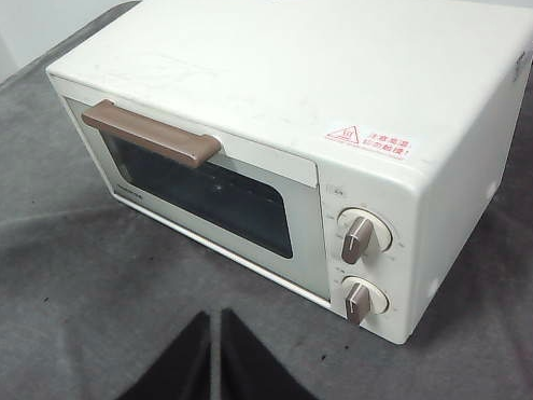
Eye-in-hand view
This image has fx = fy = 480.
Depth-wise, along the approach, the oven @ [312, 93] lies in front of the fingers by 0.246 metres.
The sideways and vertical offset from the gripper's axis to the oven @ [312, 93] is 0.070 metres to the right and 0.025 metres up.
